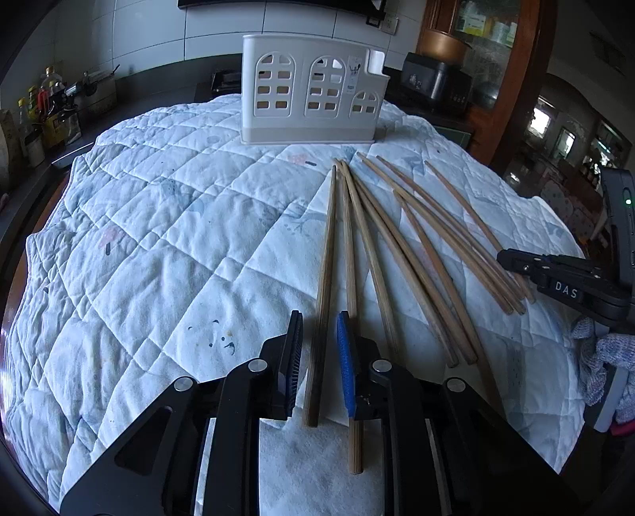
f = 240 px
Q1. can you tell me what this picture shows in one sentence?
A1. an open black gripper reaches over a table covered with a pale quilted cloth, where several thin wooden sticks lie in front of a white plastic holder.

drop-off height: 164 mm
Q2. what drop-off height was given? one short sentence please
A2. the drop-off height is 164 mm.

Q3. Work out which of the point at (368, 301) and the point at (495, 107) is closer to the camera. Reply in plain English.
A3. Of the two, the point at (368, 301) and the point at (495, 107), the one nearest the camera is the point at (368, 301).

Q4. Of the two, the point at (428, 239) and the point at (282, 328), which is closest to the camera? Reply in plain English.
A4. Out of the point at (428, 239) and the point at (282, 328), closest to the camera is the point at (282, 328).

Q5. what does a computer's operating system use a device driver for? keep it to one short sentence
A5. it uses a driver to communicate with a piece of hardware.

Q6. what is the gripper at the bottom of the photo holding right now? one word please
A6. nothing

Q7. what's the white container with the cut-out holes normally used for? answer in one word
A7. storage

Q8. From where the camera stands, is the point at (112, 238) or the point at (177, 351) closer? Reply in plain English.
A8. From the camera's viewpoint, the closer of the point at (112, 238) and the point at (177, 351) is the point at (177, 351).

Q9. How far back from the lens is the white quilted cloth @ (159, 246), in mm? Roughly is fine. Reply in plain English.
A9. The distance between the lens and the white quilted cloth @ (159, 246) is 157 millimetres.

